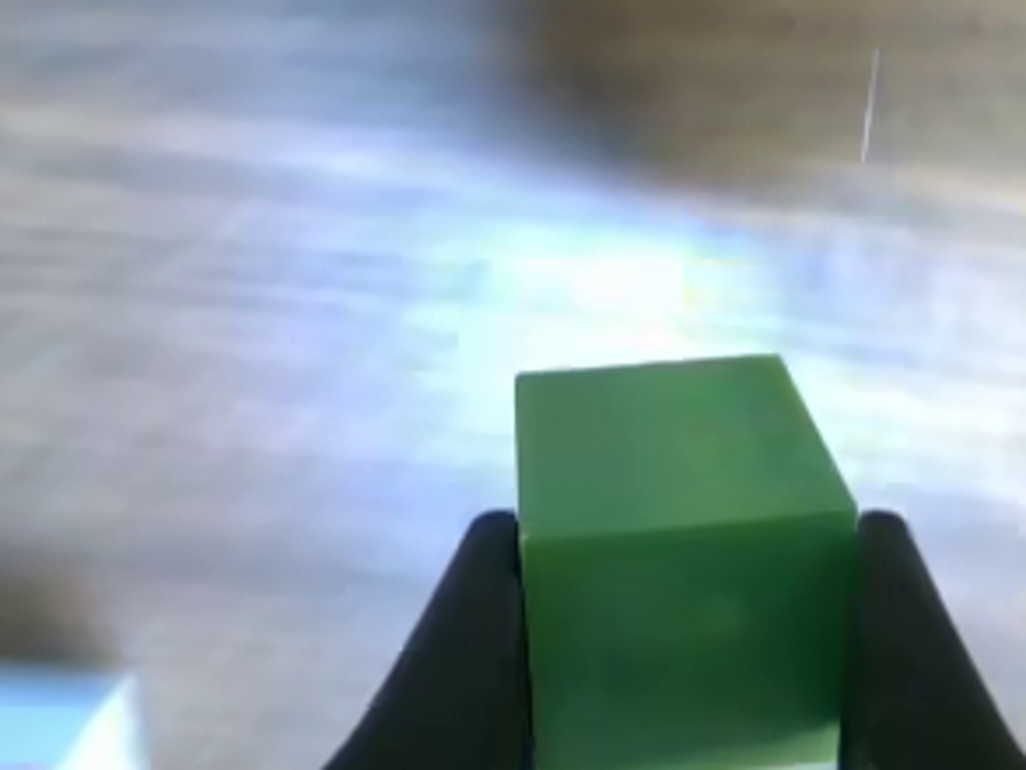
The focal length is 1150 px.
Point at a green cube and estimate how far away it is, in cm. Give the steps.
Location: (688, 509)
Opposite edges: (527, 584), (852, 561)
Span in pixels = √((852 − 527)² + (584 − 561)²) = 326 px
True span ≈ 2.4 cm
Depth = focal length × true span ÷ span in pixels = 1150 × 2.4 ÷ 326 = 8.5 cm
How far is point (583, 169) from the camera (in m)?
0.16
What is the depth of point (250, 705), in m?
0.19
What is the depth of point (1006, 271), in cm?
16.4
